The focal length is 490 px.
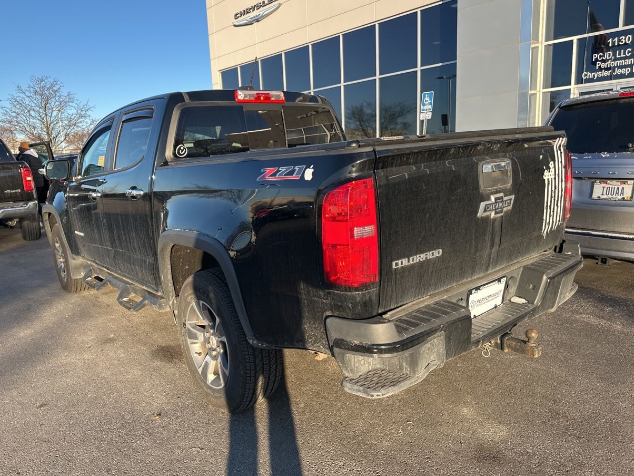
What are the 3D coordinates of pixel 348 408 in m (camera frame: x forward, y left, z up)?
(3.11, -0.20, -1.09)

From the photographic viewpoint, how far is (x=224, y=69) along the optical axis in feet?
65.4

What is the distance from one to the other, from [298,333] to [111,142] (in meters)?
2.84

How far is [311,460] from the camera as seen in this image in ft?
8.56

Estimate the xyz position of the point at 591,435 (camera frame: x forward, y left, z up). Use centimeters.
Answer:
(273, -153, -110)

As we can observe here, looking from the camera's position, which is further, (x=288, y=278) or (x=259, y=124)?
(x=259, y=124)

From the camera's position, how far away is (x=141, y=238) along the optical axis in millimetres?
3672

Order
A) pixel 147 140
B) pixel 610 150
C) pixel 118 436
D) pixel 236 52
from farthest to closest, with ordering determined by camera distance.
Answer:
pixel 236 52, pixel 610 150, pixel 147 140, pixel 118 436

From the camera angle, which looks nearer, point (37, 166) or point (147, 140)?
point (147, 140)

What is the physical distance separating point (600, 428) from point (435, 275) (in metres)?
1.36

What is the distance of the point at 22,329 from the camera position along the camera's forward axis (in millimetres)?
4807

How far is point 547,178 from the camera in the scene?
3.11 meters

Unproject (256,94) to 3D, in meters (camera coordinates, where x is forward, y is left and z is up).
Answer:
(4.01, 0.50, 1.18)

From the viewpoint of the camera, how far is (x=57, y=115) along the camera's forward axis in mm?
25060

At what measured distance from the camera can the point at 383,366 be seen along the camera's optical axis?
221 centimetres

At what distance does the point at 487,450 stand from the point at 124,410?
7.45ft

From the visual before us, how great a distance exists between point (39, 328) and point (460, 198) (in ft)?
14.1

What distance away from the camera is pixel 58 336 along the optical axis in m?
4.59

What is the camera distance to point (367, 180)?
2151mm

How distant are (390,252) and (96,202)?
10.4ft

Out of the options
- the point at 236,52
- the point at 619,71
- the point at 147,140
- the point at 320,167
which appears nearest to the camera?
the point at 320,167

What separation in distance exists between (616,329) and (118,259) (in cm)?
427

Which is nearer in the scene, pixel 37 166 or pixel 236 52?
pixel 37 166
